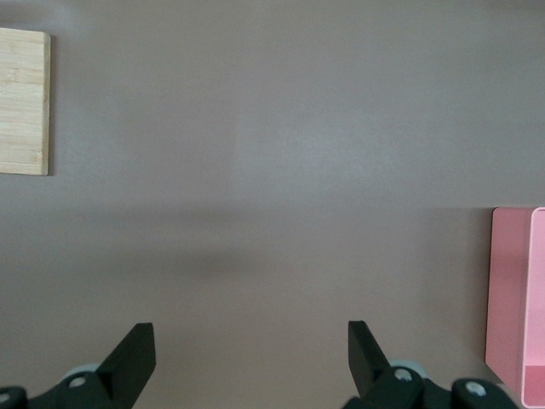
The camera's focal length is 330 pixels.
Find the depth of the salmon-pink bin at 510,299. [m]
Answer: Estimated at 0.539 metres.
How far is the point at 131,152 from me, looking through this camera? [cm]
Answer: The camera is 57.5 centimetres from the point at 131,152.
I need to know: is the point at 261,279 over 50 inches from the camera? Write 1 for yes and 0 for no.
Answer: 0
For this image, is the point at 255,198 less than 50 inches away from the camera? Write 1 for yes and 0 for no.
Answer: 1
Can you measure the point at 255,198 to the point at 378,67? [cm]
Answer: Roughly 31.2 centimetres in a straight line.
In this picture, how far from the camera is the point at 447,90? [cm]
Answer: 57.3 centimetres from the camera.
